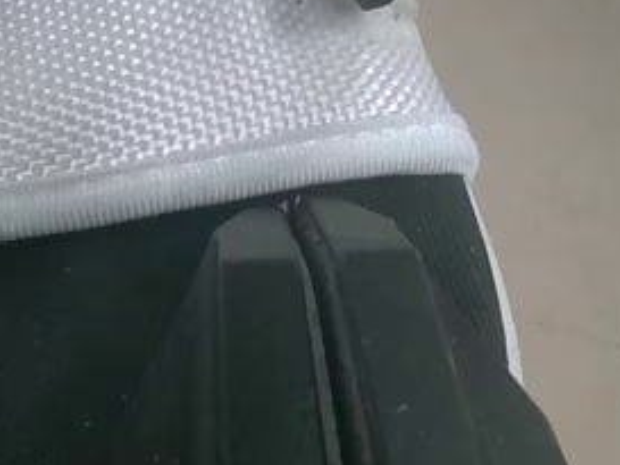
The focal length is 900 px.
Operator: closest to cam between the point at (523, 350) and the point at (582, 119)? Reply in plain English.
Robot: Pretty sure it's the point at (523, 350).
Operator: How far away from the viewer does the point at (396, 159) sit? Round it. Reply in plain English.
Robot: I'd say 4 inches.
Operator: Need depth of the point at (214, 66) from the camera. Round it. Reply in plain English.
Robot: That's 4 inches.
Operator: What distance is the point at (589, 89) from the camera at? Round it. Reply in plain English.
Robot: Depth: 6 inches.
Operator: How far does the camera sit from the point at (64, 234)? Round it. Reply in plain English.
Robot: 4 inches from the camera.
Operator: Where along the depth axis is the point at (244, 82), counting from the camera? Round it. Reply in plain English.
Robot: The camera is 4 inches from the point at (244, 82).
